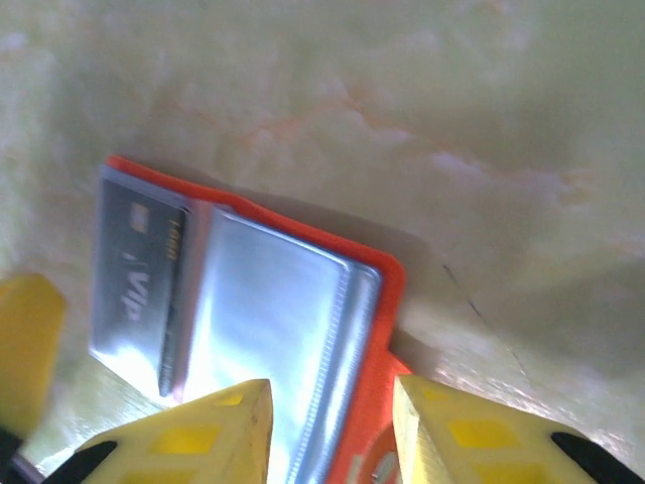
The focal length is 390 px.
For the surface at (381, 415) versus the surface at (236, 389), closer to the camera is the surface at (236, 389).
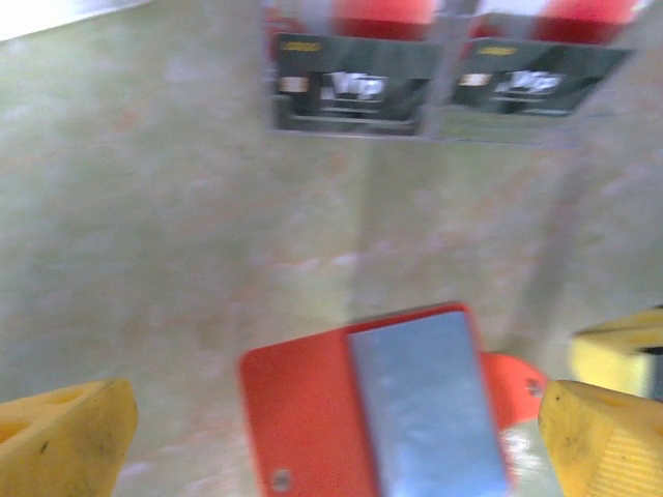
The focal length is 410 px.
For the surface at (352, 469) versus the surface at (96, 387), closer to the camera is the surface at (96, 387).
